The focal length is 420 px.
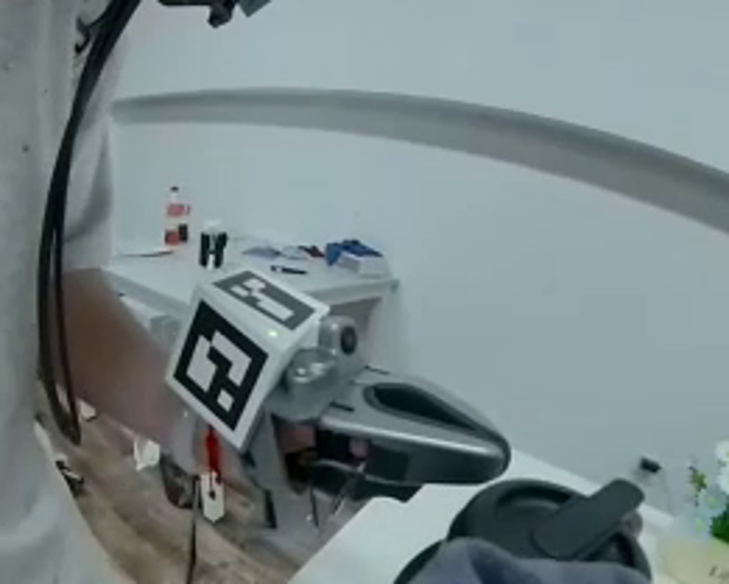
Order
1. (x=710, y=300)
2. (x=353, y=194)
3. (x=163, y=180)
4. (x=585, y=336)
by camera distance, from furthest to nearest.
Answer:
(x=163, y=180), (x=353, y=194), (x=585, y=336), (x=710, y=300)

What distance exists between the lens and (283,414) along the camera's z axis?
215 mm

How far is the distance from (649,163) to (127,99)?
3.253 metres

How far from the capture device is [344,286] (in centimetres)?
160.9

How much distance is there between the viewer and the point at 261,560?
1186 mm

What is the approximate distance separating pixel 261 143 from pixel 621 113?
1714mm

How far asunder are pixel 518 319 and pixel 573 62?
947mm

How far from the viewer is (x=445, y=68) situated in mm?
1586

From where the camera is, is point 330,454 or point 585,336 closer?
point 330,454

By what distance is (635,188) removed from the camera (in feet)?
4.357

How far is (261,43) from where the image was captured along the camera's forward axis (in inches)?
83.53

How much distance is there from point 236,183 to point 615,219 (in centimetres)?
193.1

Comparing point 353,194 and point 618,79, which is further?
point 353,194

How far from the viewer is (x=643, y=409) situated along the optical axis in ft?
4.330

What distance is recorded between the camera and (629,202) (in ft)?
4.407

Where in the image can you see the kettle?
[551,529]

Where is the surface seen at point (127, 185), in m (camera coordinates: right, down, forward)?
(-1.762, -0.852, 3.143)

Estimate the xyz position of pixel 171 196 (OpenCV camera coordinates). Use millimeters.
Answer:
(-834, -435, 1869)
